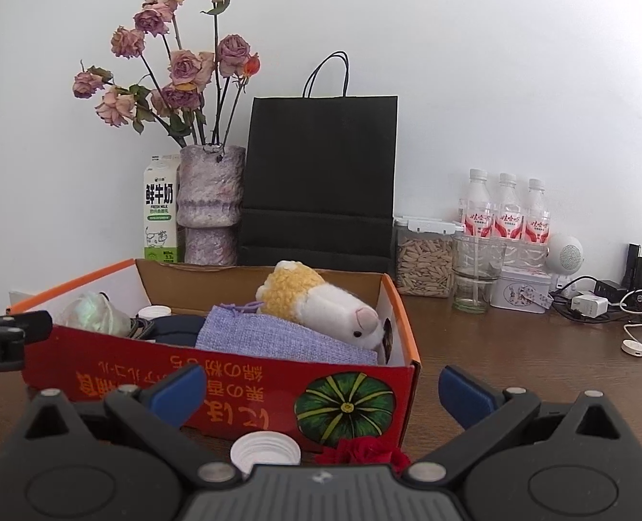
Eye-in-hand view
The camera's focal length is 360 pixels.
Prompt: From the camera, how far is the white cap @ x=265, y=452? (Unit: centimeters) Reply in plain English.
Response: Along the camera's viewing axis, the white cap @ x=265, y=452 is 18.5 cm out.

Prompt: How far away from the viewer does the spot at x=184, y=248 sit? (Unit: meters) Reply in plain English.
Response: In camera coordinates, the spot at x=184, y=248 has a depth of 0.698 m.

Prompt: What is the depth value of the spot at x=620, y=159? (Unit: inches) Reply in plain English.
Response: The camera sees the spot at x=620, y=159 at a depth of 21.9 in.

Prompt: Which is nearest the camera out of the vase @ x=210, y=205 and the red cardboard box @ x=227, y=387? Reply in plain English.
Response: Of the vase @ x=210, y=205 and the red cardboard box @ x=227, y=387, the lower depth value goes to the red cardboard box.

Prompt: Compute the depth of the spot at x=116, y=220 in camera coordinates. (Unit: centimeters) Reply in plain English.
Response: The spot at x=116, y=220 appears at a camera distance of 78.1 cm.

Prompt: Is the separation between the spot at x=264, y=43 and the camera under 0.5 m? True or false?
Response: false

